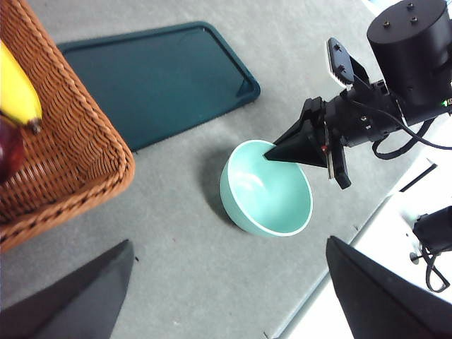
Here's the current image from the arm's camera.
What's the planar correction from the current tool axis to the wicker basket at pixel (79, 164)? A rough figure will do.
It's 0.15 m to the left and 0.04 m down in the gripper's frame.
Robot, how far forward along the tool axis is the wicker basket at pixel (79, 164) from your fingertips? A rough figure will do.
Something like 0.20 m.
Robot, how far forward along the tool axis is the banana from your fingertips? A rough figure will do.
Something like 0.19 m.
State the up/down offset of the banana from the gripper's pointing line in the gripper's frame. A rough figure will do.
I'd say 0.03 m up.
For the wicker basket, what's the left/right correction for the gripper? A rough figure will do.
From here, 0.15 m to the left.
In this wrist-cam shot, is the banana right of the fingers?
nope
